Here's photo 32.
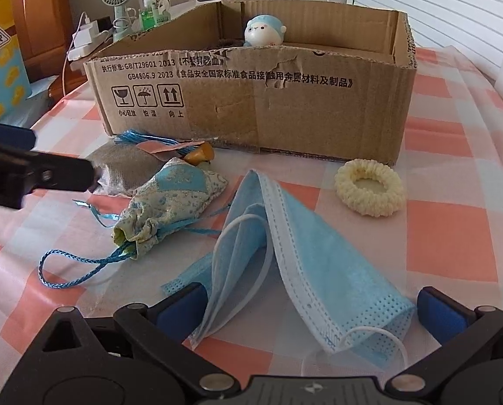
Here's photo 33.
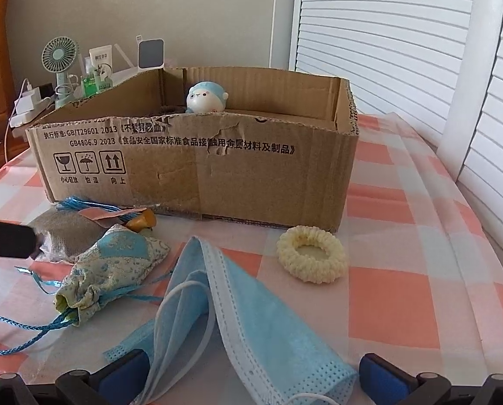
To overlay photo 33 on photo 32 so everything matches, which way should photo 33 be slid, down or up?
up
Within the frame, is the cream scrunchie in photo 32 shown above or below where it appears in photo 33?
above
